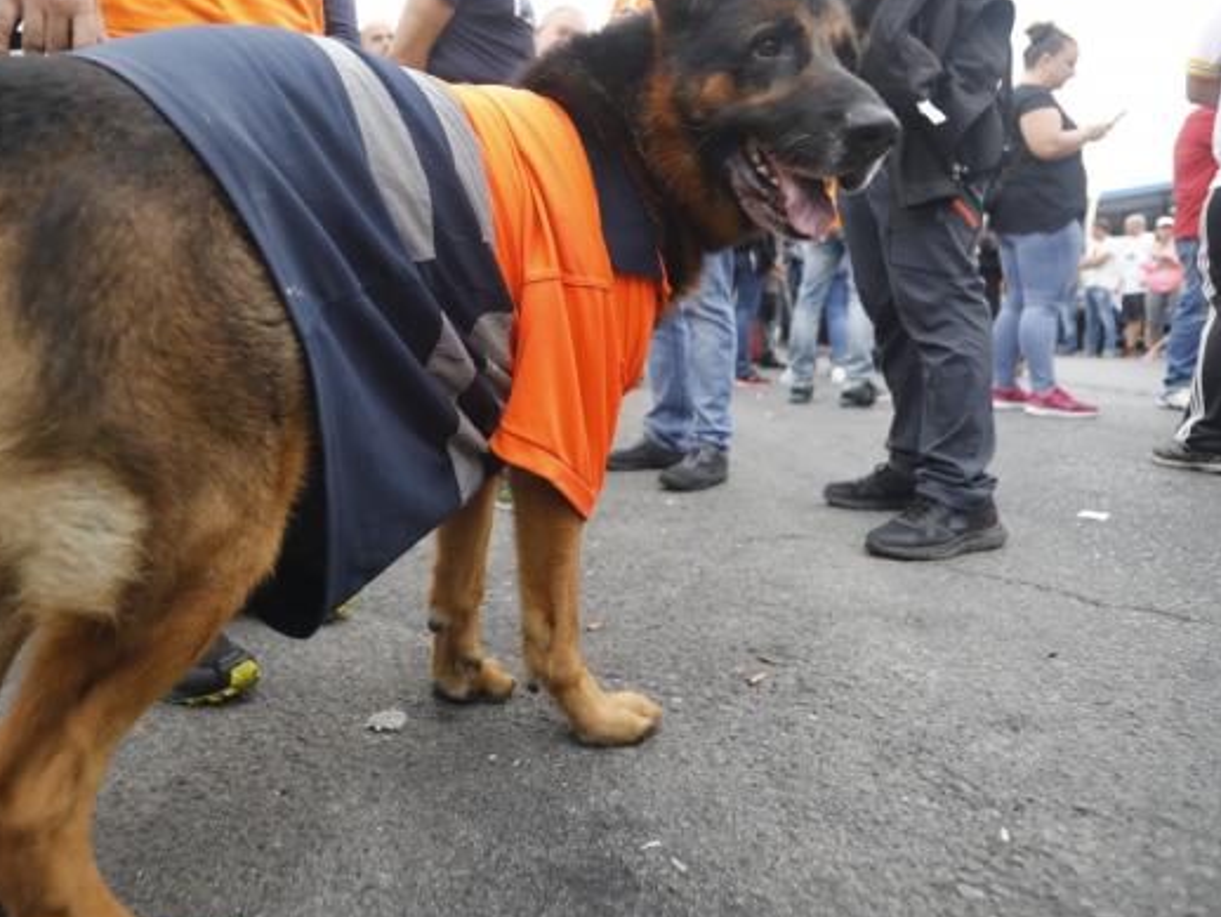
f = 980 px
From the camera's point of view, is the man in dark jacket at (939, 140) or the person holding phone at (1043, 229) farther away?
=> the person holding phone
From the camera's point of view, is the spot at (540, 611) or the black trousers at (927, 338) farther away?
=> the black trousers at (927, 338)
From the camera's point of view, is the spot at (670, 95) or the black shoe at (936, 531) farther away?
=> the black shoe at (936, 531)
From the camera's point of view, is the spot at (944, 545) or the spot at (109, 88) farther away?
=> the spot at (944, 545)
how far the black shoe at (936, 531) from the spot at (540, 611)
Measure in metres.
=> about 1.09 m
